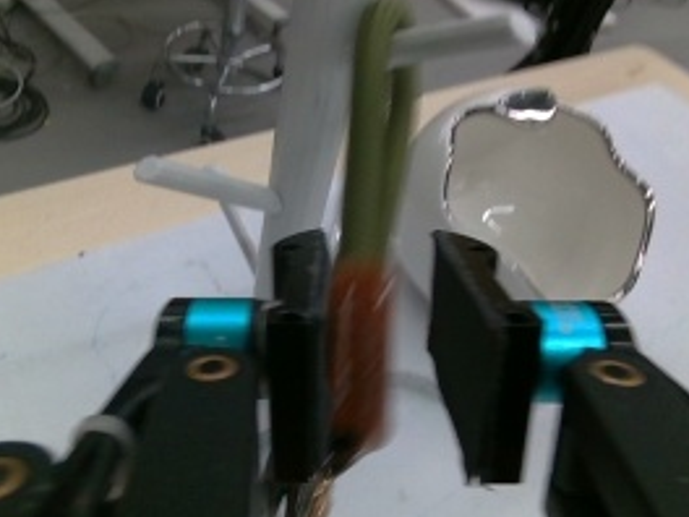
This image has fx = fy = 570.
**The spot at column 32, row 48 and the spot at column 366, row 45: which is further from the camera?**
That would be the spot at column 32, row 48.

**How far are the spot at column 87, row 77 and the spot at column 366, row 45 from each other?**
~5.1 ft

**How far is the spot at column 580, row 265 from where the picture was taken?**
Depth: 1.1 ft.

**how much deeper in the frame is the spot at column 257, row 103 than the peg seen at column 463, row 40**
The spot at column 257, row 103 is farther by 4.6 ft.

